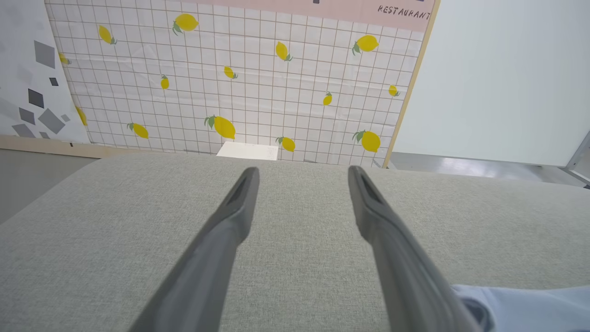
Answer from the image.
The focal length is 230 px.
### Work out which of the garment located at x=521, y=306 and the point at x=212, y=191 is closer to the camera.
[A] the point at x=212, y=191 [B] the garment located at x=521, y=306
B

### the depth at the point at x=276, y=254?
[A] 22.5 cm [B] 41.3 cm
A

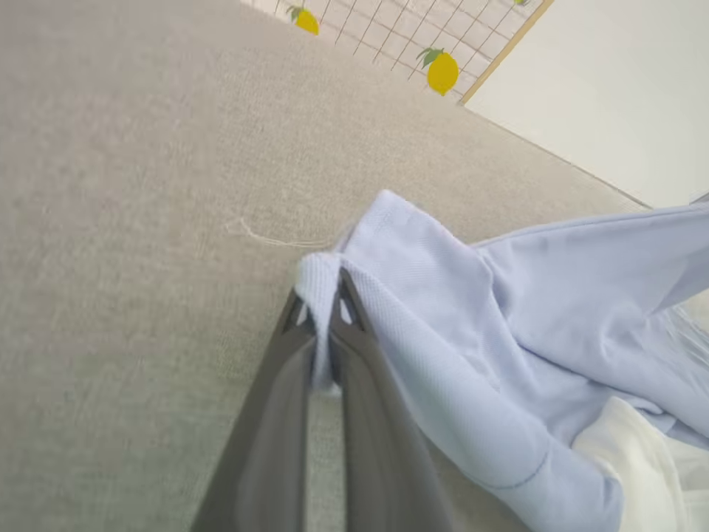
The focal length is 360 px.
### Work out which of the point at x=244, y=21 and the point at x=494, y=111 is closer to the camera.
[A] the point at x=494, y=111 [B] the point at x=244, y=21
B

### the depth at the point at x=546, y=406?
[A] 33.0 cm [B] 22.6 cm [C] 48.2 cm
B

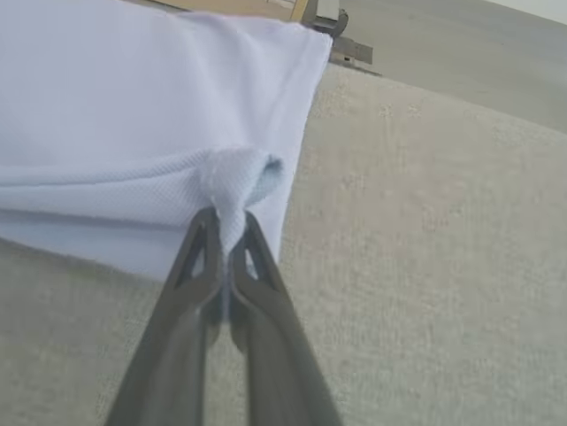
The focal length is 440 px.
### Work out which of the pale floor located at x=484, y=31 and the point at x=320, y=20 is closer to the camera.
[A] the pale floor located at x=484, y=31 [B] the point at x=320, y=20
B

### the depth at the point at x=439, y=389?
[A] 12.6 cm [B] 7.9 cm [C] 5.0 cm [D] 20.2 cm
D

